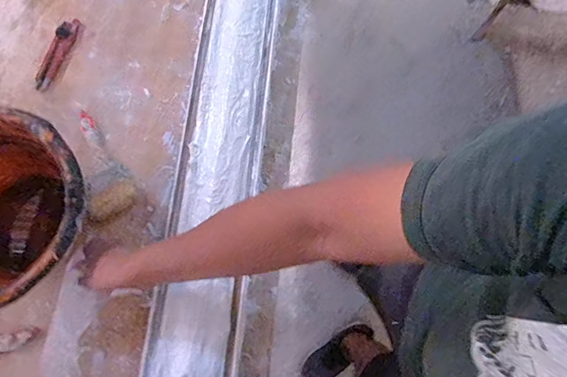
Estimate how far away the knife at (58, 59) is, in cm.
70.9
